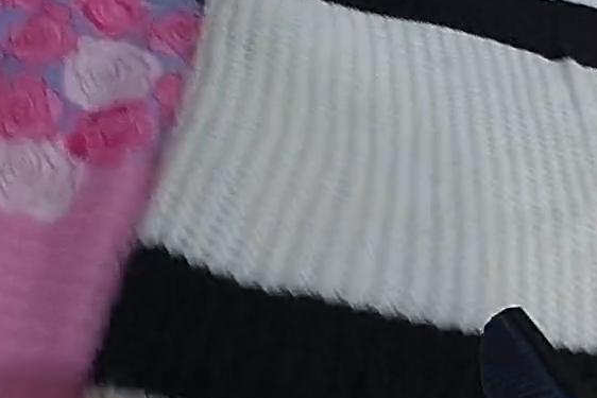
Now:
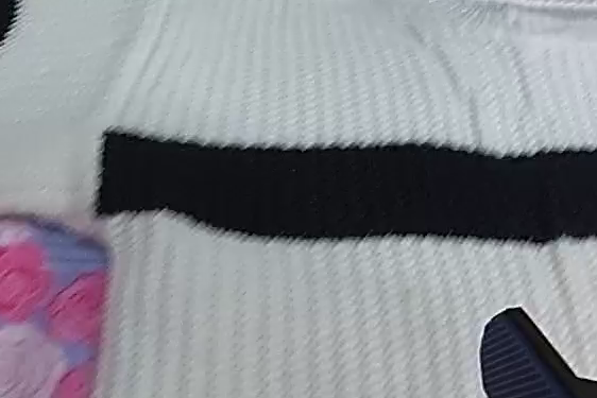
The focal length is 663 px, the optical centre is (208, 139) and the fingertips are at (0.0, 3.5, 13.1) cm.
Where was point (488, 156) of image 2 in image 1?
out of view
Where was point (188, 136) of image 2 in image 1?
out of view
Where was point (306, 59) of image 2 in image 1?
out of view
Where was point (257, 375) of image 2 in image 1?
[328, 95]
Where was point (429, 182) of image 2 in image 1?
out of view
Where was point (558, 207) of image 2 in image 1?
[567, 39]
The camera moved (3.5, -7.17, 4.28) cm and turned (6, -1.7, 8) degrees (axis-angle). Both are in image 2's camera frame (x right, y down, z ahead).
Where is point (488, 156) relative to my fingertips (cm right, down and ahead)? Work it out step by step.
Match in image 1: out of view, so can't triangulate
Depth ≈ 25.9 cm
Right of the camera ≈ 11.7 cm
Down from the camera ≈ 0.7 cm
Offset = (right, down, depth) − fingertips = (11.7, 0.7, 25.9) − (0.0, 3.5, 13.1) = (11.7, -2.8, 12.8) cm
Would the fingertips close on that exact spot? no
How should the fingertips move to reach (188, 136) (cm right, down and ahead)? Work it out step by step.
Match in image 1: out of view, so can't triangulate
Depth ≈ 26.6 cm
Right of the camera = (x − centre x) × depth / focal length = (188 − 208) × 26.6 / 663 = -0.8 cm
Down from the camera = (y − centre y) × depth / focal length = (136 − 139) × 26.6 / 663 = -0.1 cm
Offset = (right, down, depth) − fingertips = (-0.8, -0.1, 26.6) − (0.0, 3.5, 13.1) = (-0.8, -3.6, 13.5) cm
Would the fingertips close on that exact spot? no
